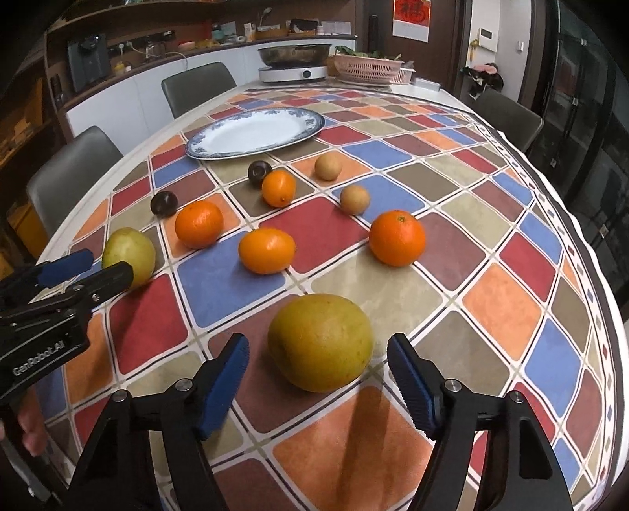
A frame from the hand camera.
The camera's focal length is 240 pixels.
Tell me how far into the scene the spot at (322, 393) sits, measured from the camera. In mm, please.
117 millimeters
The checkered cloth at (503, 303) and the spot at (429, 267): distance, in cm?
7.0 centimeters
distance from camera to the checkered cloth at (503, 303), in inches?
5.7 inches
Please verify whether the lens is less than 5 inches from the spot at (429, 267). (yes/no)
No
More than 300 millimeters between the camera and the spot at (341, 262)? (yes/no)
No
